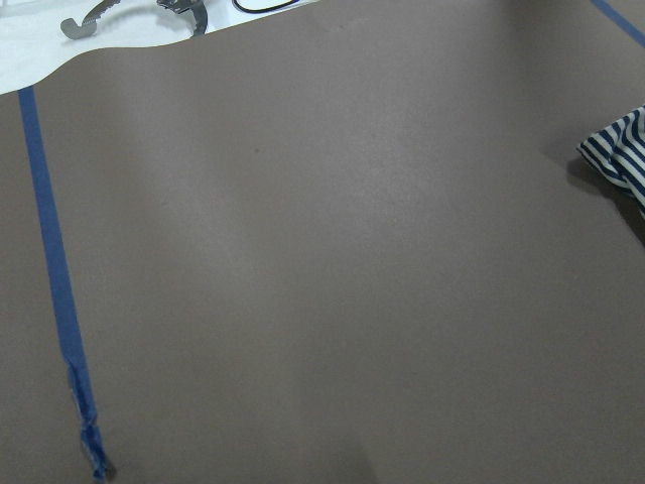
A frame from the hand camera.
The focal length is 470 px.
Measured in 3D, the distance from the point at <315, 61> to the point at <307, 215> is 124 mm.
Measured in 3D, the distance from the point at <275, 87> to the point at <76, 320> is 183 mm.
Measured in 3D, the distance from the point at <247, 388> to the point at <554, 15> is 329 mm.
The distance between the lens and the point at <76, 320> is 229 mm.
The z-distance from the camera to the point at <315, 61> is 317 mm.
In camera coordinates, the point at <247, 388> has a depth of 211 mm.
The point at <342, 114> appears at a camera distance of 292 mm.
